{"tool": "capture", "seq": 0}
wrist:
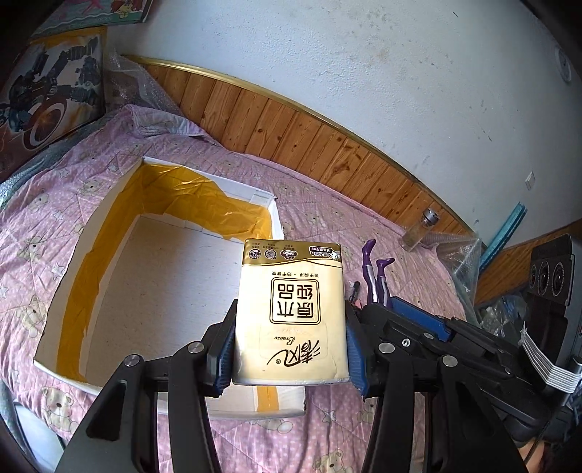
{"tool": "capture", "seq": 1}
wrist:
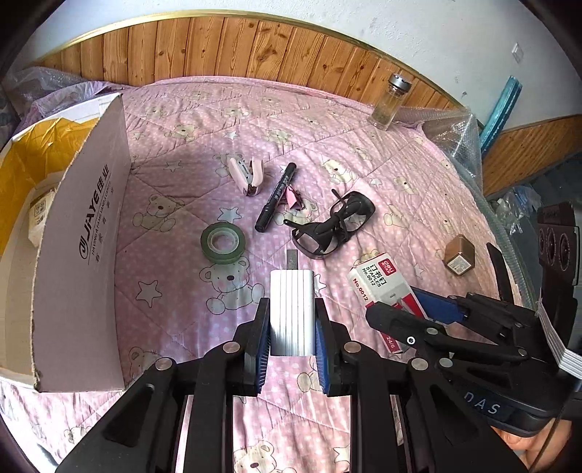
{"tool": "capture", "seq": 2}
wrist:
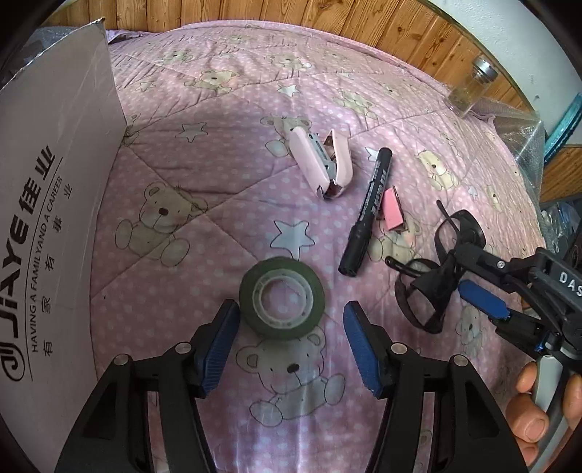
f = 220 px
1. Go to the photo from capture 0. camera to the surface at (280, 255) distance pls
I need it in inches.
4.3
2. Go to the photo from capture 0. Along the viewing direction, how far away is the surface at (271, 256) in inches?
4.3
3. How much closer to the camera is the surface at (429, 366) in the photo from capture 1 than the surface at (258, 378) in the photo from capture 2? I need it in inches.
1.8
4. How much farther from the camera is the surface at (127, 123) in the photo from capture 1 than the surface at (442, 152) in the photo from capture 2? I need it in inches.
2.6
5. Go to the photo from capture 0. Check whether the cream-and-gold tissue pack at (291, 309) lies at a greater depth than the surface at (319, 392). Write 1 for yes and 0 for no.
0
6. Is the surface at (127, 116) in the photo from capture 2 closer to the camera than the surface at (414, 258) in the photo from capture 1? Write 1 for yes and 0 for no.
1
